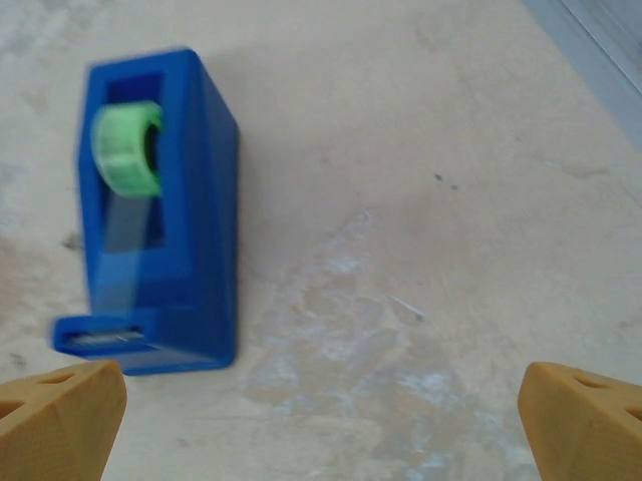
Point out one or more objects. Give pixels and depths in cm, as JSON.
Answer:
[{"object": "dispenser", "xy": [161, 210], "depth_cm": 17.5}]

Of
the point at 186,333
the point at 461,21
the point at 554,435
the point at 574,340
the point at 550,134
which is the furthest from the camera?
the point at 461,21

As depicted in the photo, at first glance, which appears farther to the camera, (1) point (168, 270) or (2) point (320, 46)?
(2) point (320, 46)

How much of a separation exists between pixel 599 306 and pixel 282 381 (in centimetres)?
15.8

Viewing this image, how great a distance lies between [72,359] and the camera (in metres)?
0.216

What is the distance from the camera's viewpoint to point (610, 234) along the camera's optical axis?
200 mm

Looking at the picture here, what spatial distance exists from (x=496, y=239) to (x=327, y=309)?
96mm

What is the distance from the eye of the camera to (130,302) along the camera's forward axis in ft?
0.564

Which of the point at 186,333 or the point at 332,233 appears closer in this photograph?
the point at 186,333

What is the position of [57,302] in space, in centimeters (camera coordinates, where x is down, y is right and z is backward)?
(3.8, -15.3, -22.9)

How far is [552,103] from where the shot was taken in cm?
23.2

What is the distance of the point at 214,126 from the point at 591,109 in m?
0.215

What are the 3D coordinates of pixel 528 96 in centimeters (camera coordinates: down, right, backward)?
(-8.5, 12.6, -23.6)

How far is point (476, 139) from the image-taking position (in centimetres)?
23.0

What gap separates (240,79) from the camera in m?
0.272

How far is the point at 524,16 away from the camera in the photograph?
25.9cm

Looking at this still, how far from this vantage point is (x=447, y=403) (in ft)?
0.599

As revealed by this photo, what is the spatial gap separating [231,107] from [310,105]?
54mm
